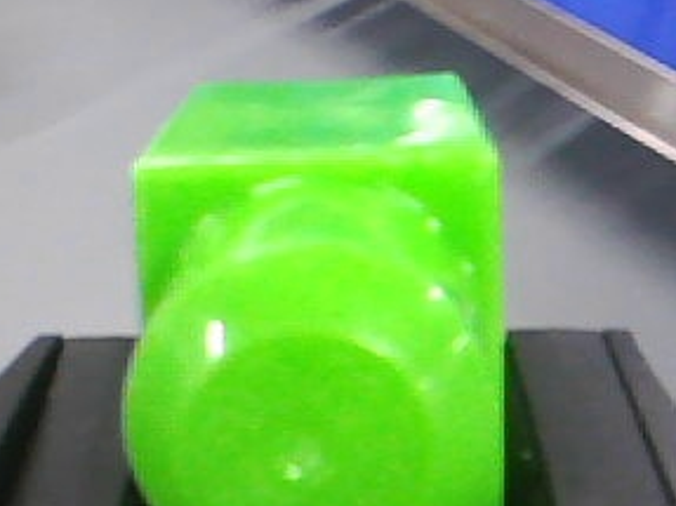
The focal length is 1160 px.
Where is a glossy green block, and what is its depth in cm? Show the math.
Pixel: (316, 384)
Edges: (128, 385), (502, 385)
Apparent span = 502 - 128 = 374 px
True span ~ 3.0 cm
Depth = focal length * true span / apparent span = 1160 * 3.0 / 374 = 9.3 cm
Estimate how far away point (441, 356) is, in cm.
9.2
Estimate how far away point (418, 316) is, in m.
0.09
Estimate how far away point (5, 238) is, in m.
1.63
